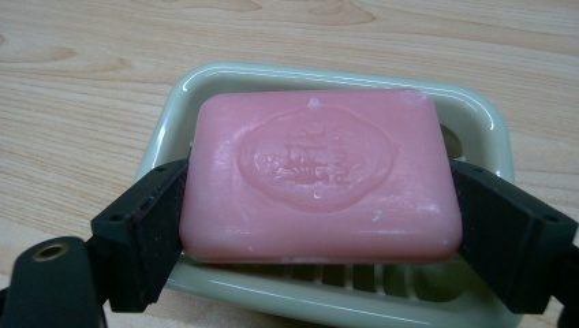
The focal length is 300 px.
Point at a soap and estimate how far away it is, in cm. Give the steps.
Position in the image: (320, 187)
Edges: (189, 176), (449, 176)
Span in the image = 449 - 189 = 260 px
Physical span ≈ 6.7 cm
Distance = focal length × physical span / span in the image = 300 × 6.7 / 260 = 7.7 cm
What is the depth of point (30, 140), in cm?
14.7
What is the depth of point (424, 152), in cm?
7.9
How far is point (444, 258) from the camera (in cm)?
7.0
